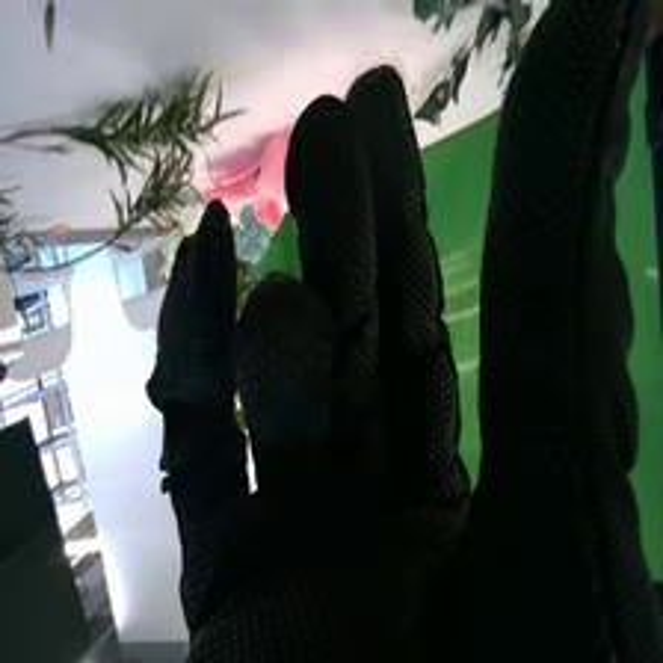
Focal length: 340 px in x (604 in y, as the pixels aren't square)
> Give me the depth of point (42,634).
736mm.
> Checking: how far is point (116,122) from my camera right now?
125mm.
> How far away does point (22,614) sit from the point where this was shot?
704mm.
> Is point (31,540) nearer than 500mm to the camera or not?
No.
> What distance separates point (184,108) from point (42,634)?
948mm.
